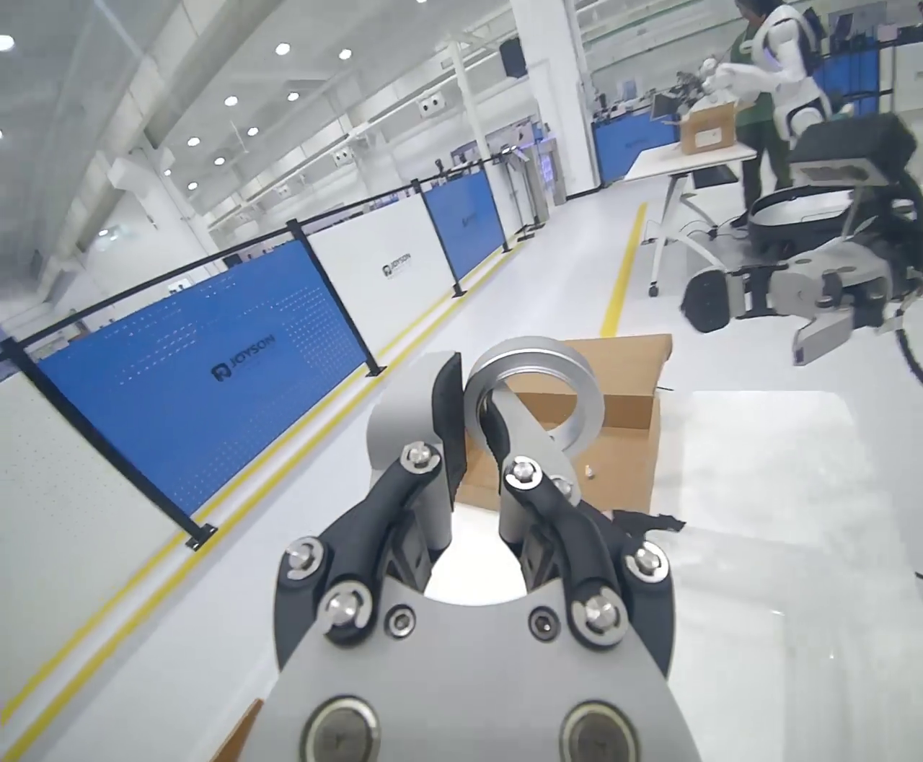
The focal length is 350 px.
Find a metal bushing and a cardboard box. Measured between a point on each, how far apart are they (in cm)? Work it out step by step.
Metal bushing: at (520, 356), depth ≈ 12.6 cm
Cardboard box: at (707, 128), depth ≈ 138.4 cm
Gap in the image plane ≈ 150.4 cm
Depth gap = 138.4 - 12.6 = 125.8 cm
Distance = √(gap in the image plane² + depth gap²) = √(150.4² + 125.8²) = 196.1 cm
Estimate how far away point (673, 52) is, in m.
3.764
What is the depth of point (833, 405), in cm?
44.2
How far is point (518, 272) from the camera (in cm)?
320.8
